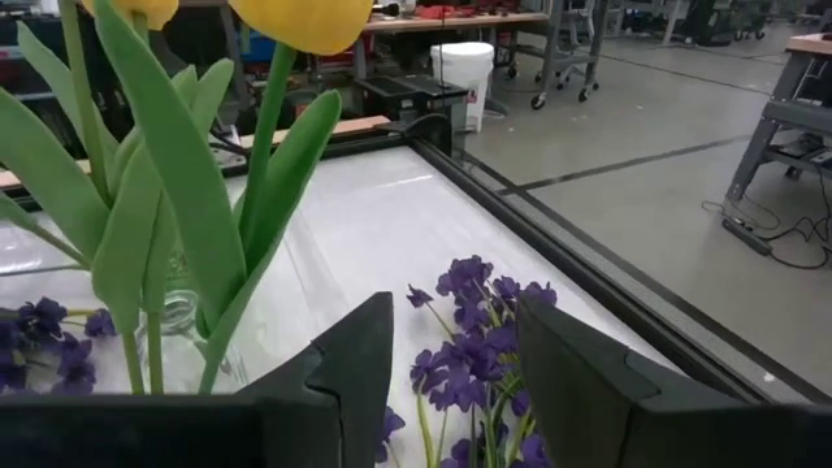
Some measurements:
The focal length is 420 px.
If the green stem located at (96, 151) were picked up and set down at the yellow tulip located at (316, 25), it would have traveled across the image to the right.
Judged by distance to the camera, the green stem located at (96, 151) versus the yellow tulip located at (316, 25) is farther.
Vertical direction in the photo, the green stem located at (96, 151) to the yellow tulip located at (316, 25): up.
